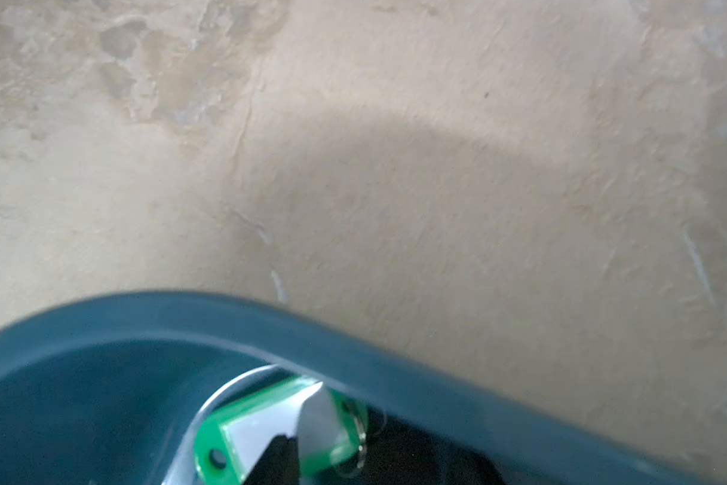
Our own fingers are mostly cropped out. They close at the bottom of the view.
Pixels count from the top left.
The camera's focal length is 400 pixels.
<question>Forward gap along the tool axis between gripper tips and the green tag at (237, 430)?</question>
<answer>approx. 8 millimetres</answer>
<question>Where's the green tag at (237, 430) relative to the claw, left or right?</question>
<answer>left</answer>
